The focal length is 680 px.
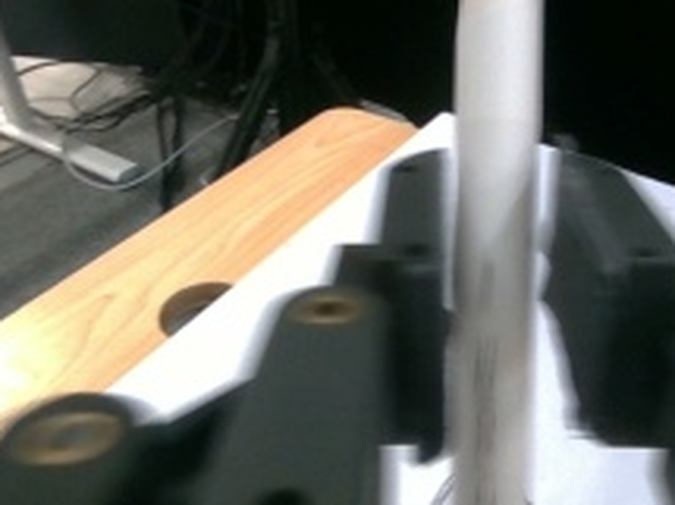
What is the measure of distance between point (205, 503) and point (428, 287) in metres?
0.039

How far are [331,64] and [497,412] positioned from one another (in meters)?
1.487

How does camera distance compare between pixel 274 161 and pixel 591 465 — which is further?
pixel 274 161

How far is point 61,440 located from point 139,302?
13.45 inches

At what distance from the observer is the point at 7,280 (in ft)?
4.608

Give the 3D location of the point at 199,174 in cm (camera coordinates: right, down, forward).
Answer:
(-31.3, -18.2, 167.6)

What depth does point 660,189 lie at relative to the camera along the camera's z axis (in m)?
0.446

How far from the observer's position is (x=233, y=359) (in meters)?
0.333

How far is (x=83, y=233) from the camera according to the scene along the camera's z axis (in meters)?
1.522

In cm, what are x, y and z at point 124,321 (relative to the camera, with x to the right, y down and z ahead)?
(-11.2, 3.7, 38.8)

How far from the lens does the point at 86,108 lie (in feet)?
6.271

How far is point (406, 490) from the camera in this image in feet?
0.892

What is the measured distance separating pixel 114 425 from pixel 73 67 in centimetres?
224.4

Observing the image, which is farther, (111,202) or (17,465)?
(111,202)

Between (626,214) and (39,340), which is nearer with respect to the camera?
(626,214)

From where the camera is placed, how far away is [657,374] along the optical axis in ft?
0.263

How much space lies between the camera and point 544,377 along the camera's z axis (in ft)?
1.029

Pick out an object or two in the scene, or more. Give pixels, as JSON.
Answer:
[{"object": "pale white stick", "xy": [497, 261]}]
